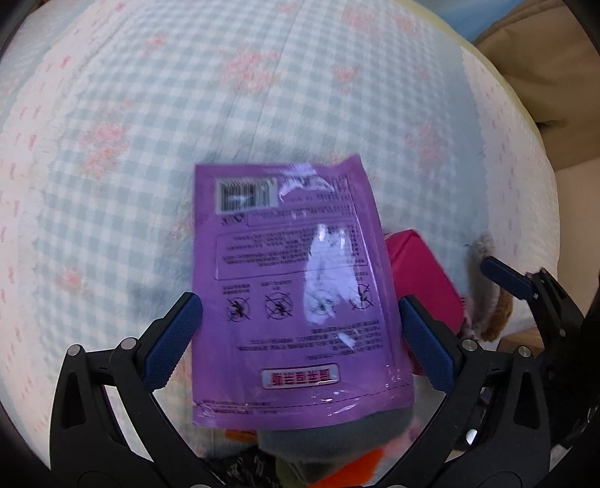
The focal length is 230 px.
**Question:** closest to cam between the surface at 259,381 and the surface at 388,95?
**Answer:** the surface at 259,381

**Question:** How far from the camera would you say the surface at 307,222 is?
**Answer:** 112 mm

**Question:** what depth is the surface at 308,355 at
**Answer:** 92 mm

